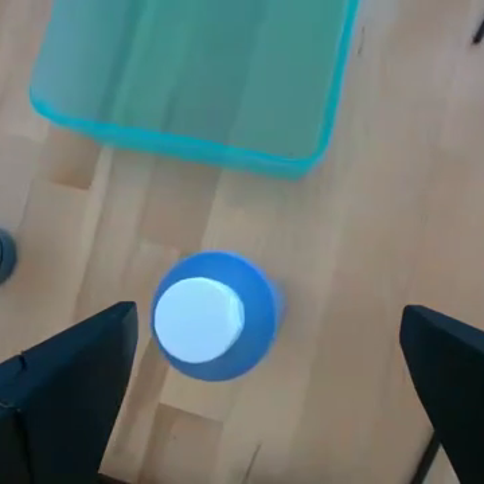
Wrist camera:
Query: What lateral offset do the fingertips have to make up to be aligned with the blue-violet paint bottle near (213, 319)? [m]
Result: 0.015 m left
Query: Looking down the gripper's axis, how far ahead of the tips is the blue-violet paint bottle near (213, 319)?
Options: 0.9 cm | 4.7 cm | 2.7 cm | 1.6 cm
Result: 2.7 cm
